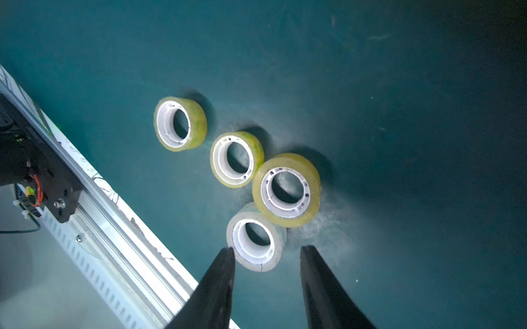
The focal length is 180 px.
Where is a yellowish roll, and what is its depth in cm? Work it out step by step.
Location: (288, 215)
Edges: (283, 226), (289, 153)
Apparent size = √((289 - 283)² + (226 - 153)²) = 73 px
Actual size ≈ 5.0 cm
Distance = focal length × actual size / apparent size = 180 × 5.0 / 73 = 12.3 cm
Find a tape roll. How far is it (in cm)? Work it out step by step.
Location: (176, 143)
Edges: (155, 128), (205, 116)
Apparent size = √((205 - 155)² + (128 - 116)²) = 51 px
Actual size ≈ 4.4 cm
Distance = focal length × actual size / apparent size = 180 × 4.4 / 51 = 15.5 cm
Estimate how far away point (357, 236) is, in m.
0.136
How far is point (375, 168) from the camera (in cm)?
12.5
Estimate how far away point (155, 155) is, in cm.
18.8
